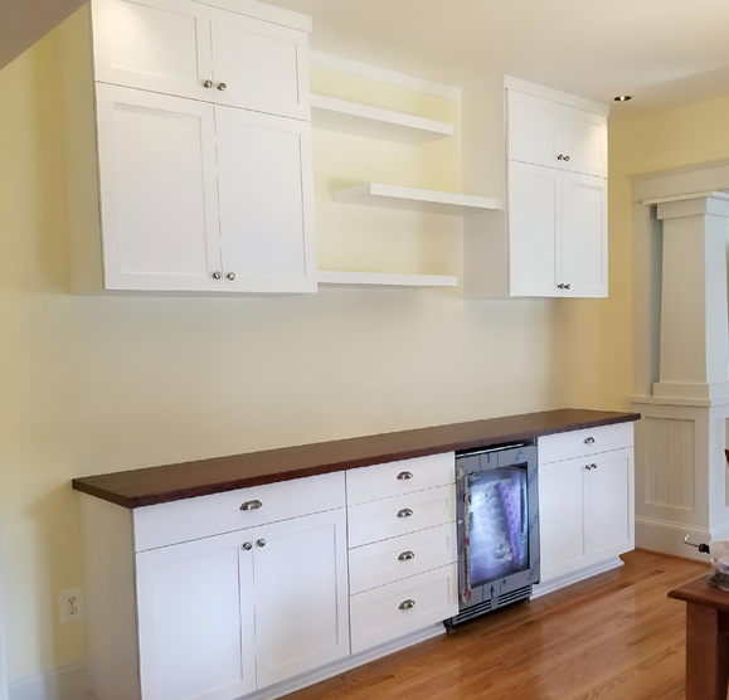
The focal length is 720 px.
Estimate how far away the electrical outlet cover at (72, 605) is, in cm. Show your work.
Endpoints: (71, 588), (71, 621)
Real size ≈ 11.9 cm
Apparent size = 621 − 588 = 33 px
Depth = focal length × real size / apparent size = 720 × 11.9 / 33 = 259.6 cm
